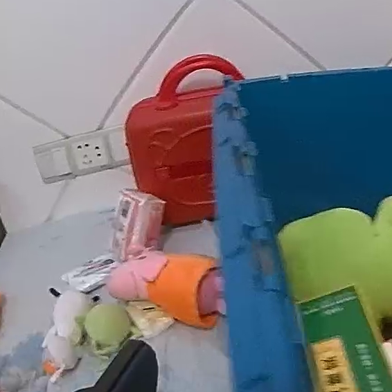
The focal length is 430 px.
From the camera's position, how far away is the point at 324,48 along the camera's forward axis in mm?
827

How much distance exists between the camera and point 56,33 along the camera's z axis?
0.773 m

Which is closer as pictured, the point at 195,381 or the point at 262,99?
the point at 195,381

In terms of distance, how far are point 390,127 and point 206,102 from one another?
30.7 cm

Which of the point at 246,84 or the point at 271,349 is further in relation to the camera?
the point at 246,84

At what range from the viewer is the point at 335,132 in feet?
1.927

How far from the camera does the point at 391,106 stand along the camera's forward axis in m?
0.564

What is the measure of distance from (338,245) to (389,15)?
67.7 centimetres

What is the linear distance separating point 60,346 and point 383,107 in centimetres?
57.3

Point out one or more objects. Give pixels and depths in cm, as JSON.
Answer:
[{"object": "blue crate", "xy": [363, 150], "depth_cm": 59.7}, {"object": "white-green plush", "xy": [86, 323], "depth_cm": 58.6}, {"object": "orange-pink plush", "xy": [169, 285], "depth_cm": 56.5}, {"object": "red case", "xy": [169, 157], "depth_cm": 73.6}]

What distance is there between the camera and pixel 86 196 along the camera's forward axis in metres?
0.937

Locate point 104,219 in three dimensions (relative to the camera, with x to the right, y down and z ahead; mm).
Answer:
(-199, 47, 911)

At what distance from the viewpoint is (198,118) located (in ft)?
2.309

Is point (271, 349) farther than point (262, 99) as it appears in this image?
No

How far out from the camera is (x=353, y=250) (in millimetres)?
354

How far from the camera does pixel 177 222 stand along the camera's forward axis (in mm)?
801

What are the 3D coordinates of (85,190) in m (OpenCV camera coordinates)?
(-0.249, -0.014, 0.931)

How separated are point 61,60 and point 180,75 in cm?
26.9
